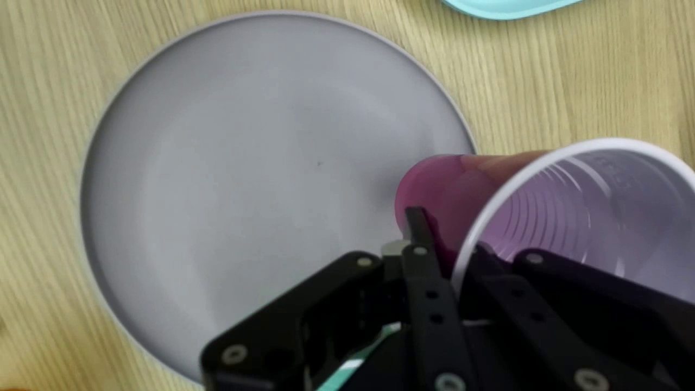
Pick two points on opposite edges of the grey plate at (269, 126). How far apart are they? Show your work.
Actual size ~ 25.2 cm
Opposite edges: (95, 277), (405, 52)
Size in pixels = sqrt((405 - 95)**2 + (277 - 52)**2) = 383 px
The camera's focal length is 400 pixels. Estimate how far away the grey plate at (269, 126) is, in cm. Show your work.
Distance = focal length * actual size / size in pixels = 400 * 25.2 / 383 = 26.3 cm
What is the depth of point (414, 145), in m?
0.269
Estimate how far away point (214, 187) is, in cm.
26.6
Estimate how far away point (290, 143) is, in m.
0.264
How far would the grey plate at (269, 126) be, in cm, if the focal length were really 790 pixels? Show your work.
Distance = focal length * actual size / size in pixels = 790 * 25.2 / 383 = 52.0 cm
